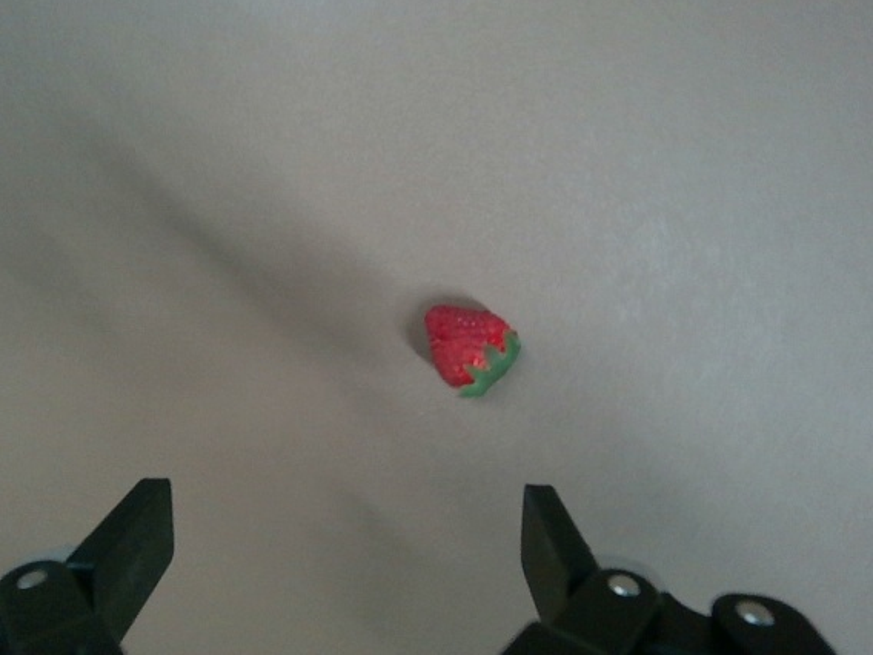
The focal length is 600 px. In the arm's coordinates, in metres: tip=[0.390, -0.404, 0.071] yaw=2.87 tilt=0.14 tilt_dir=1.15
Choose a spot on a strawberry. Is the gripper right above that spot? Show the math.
Strawberry: at (475, 346)
Where the gripper would land: (363, 405)
Offset right in the picture ~ 0.041 m
Offset up in the picture ~ 0.032 m
Picture right, in the arm's axes = (cos(yaw), sin(yaw)) = (cos(2.87), sin(2.87)) = (-0.963, 0.268)
Picture up, in the arm's axes = (-sin(yaw), cos(yaw)) = (-0.268, -0.963)
Move = offset right * picture right + offset up * picture up = 0.041 * (-0.963, 0.268) + 0.032 * (-0.268, -0.963) = (-0.048, -0.020) m
Goal = tip + move = (0.390, -0.404) + (-0.048, -0.020) = (0.342, -0.424) m
Length of the move = sqrt((-0.048)**2 + (-0.020)**2) = 0.052 m
Lined up (within 0.02 m)? 0.052 >= 0.02, so no
